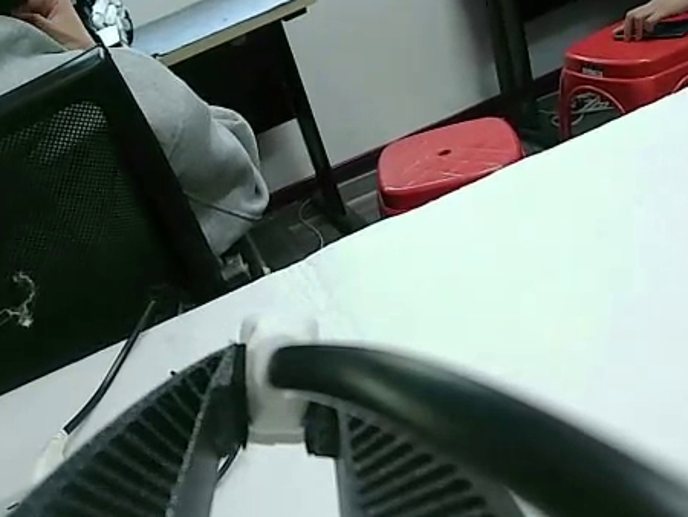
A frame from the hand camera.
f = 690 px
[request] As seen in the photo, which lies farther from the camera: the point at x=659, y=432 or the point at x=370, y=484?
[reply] the point at x=659, y=432
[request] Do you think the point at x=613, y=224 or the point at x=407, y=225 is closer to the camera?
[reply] the point at x=613, y=224
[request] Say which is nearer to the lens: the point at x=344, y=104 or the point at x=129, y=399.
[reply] the point at x=129, y=399
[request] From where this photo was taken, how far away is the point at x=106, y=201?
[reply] about 22.8 inches
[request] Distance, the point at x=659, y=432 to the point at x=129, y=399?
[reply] about 11.2 inches
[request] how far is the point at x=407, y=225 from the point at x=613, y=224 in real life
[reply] about 5.2 inches
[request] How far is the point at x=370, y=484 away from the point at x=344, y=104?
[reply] about 65.9 inches
